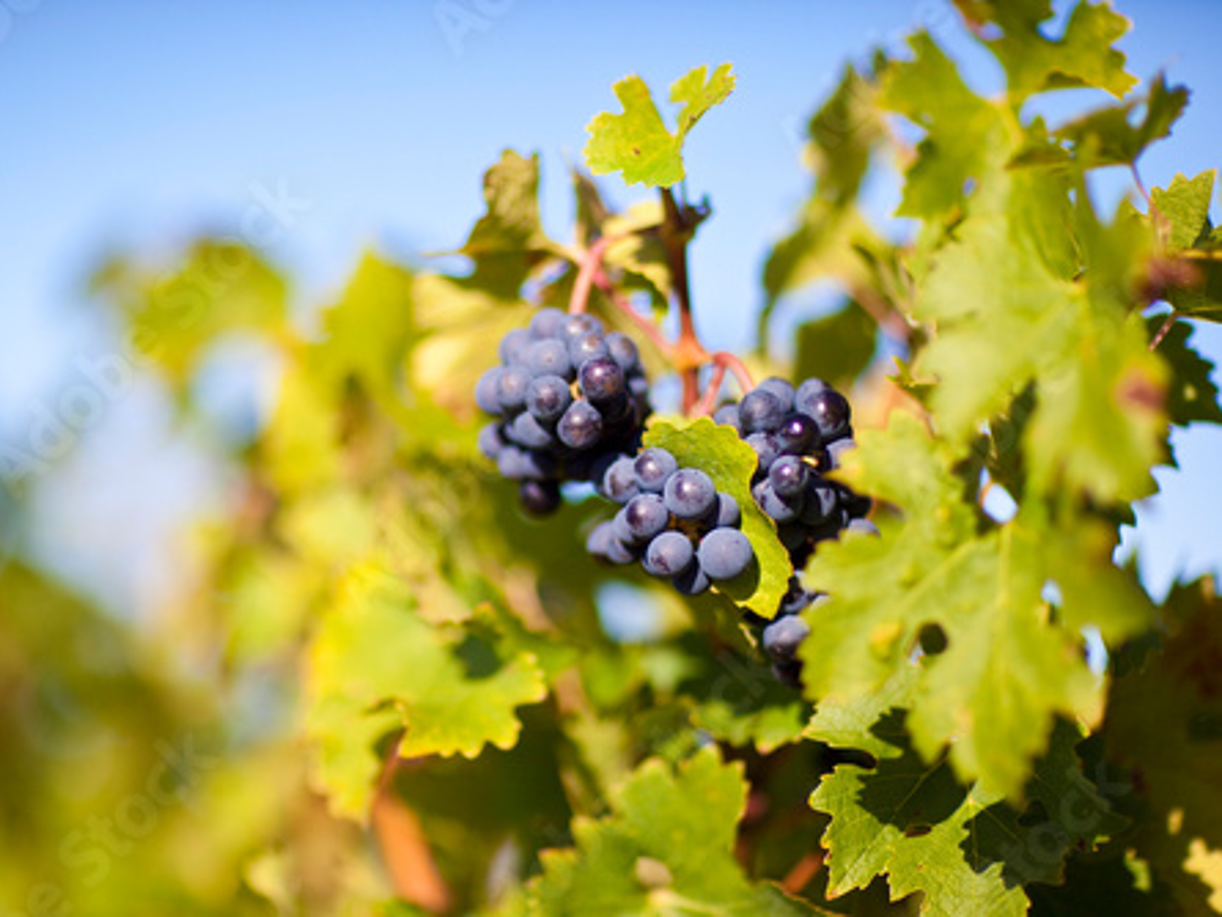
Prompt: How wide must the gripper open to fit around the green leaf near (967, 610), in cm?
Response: 7.8

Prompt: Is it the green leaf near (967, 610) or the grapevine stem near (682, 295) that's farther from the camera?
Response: grapevine stem

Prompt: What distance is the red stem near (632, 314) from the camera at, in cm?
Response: 42.5

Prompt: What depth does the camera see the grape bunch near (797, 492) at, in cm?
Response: 35.6

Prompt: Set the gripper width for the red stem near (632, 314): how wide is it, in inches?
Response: 0.1

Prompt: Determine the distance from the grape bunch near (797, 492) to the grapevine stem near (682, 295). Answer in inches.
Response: 3.3

